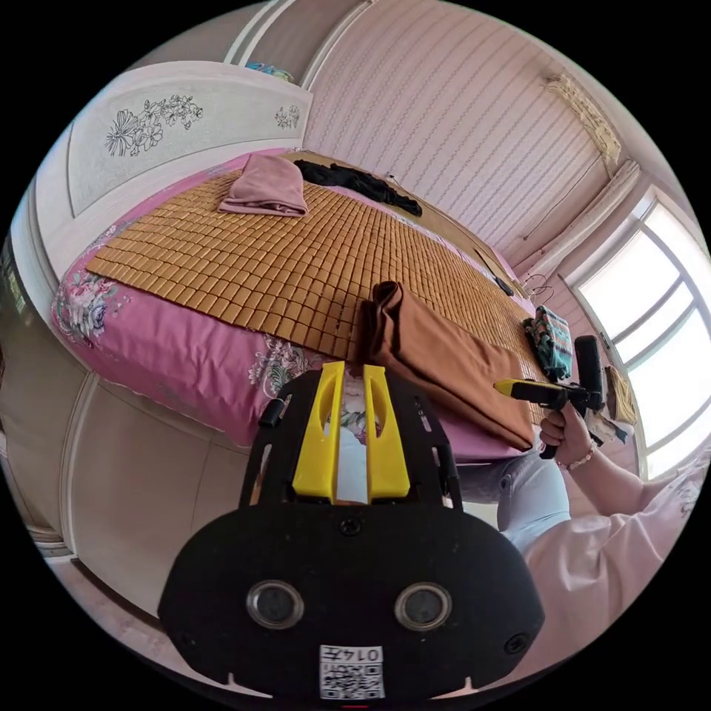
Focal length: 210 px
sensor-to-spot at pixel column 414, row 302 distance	0.37 metres
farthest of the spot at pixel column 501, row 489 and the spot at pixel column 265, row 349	the spot at pixel column 501, row 489
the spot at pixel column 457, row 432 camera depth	0.37 metres
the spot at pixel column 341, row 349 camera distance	0.34 metres
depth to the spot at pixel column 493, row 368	0.47 metres
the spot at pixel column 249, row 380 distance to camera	0.27 metres
